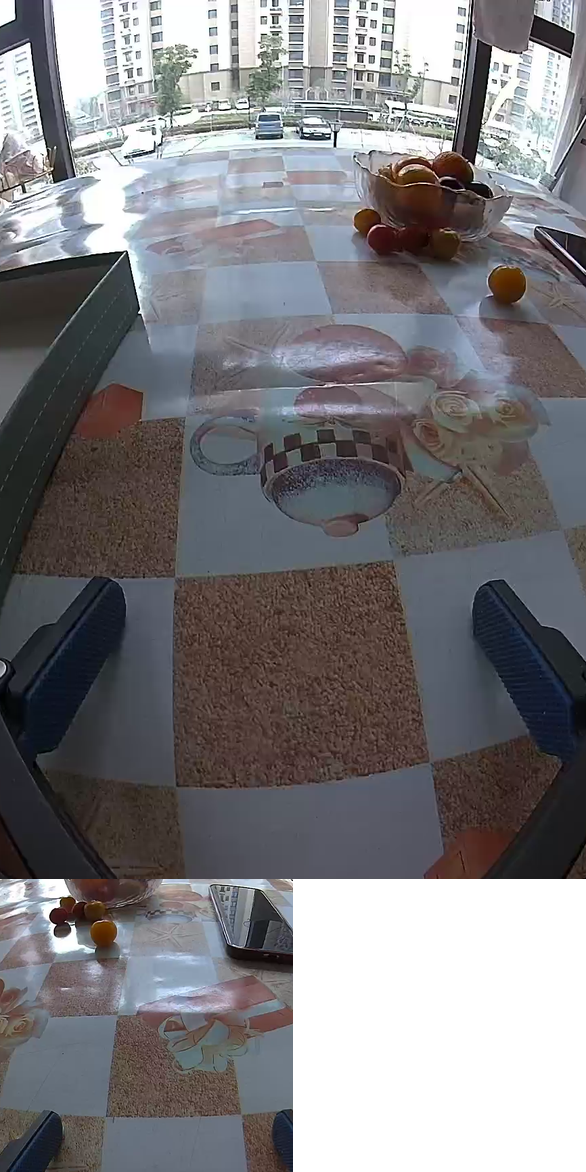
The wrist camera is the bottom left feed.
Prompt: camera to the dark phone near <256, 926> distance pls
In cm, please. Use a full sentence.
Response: The depth of the dark phone near <256, 926> is 20.8 centimetres.

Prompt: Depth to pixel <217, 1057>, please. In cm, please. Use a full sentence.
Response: The z-distance from the camera to pixel <217, 1057> is 13.2 centimetres.

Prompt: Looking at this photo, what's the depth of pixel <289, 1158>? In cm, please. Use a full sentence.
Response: Pixel <289, 1158> sits 8.1 centimetres from the camera.

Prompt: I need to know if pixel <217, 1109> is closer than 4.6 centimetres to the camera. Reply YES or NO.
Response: NO

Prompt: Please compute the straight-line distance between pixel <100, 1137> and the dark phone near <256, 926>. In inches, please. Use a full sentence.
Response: The dark phone near <256, 926> lies at a distance from pixel <100, 1137> of about 8.6 inches.

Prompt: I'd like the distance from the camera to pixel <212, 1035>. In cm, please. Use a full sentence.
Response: Pixel <212, 1035> has a depth from the camera of 14.1 centimetres.

